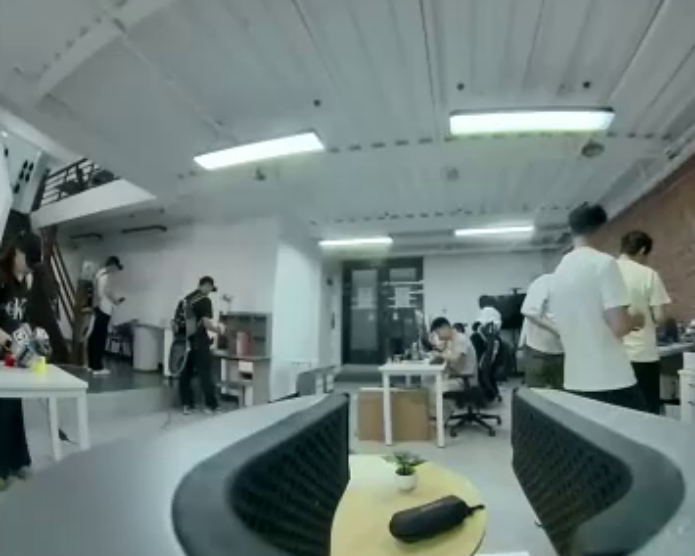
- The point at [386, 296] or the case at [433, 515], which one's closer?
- The case at [433, 515].
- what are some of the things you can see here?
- people, desks, office chair, potted plant, black case, ceiling lights
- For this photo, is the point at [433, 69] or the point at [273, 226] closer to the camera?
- The point at [433, 69].
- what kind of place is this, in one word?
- workshop
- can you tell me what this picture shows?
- several people are standing or sitting around a bright indoor workspace with white desks, with a small potted plant and a black case on a yellow surface up front.
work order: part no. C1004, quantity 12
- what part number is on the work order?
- the part number is C1004.
